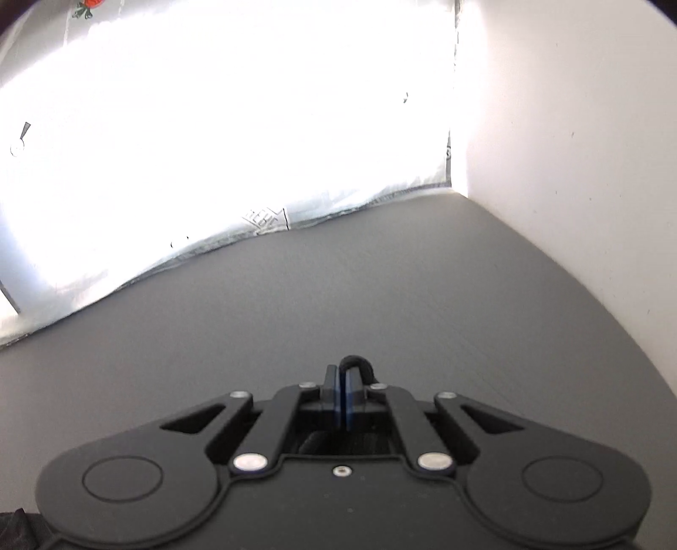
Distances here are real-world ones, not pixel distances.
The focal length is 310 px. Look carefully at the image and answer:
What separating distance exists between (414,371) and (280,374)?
0.138 metres

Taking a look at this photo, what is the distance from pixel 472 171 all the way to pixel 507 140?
105mm

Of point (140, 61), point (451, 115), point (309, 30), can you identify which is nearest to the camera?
point (140, 61)

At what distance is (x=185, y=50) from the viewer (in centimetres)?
26.0

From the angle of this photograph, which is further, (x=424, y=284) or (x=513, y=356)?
(x=424, y=284)

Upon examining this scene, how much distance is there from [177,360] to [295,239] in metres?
0.253

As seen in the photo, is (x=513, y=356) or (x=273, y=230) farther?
(x=273, y=230)

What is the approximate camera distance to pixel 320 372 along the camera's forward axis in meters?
0.317

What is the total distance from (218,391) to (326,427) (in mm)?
247

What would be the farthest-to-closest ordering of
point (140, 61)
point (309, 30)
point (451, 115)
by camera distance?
point (451, 115)
point (309, 30)
point (140, 61)

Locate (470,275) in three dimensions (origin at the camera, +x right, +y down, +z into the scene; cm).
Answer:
(17.2, -2.6, 41.2)

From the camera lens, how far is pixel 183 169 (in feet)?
1.183

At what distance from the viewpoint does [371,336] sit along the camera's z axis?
0.347 metres

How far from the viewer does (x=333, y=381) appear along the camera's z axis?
0.369ft

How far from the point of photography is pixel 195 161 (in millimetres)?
362

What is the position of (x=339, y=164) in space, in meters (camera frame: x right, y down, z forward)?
(-0.011, -0.205, 0.470)

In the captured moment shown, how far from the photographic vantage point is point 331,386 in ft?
0.350

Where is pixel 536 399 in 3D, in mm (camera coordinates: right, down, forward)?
(202, 112, 277)

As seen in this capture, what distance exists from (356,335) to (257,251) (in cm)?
21.2

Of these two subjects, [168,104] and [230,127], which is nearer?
[168,104]

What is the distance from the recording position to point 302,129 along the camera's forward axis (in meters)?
0.410

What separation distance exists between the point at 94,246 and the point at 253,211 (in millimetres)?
260

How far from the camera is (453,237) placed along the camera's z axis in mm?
474
